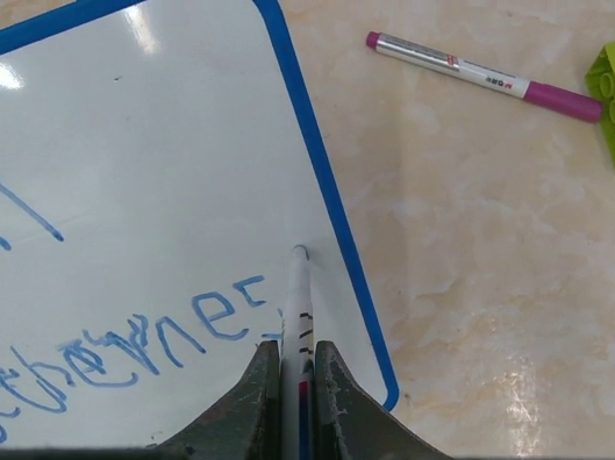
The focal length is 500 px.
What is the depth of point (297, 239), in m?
0.190
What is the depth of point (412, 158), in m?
0.299
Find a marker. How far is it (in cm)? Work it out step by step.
Pixel: (557, 99)
Endpoints: (366, 37), (601, 113)
Size in the image = sqrt((601 - 366)**2 + (113 - 37)**2) = 247 px
Real size ~ 14.3 cm
Depth = focal length * real size / size in the image = 500 * 14.3 / 247 = 28.9 cm
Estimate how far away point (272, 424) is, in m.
0.085
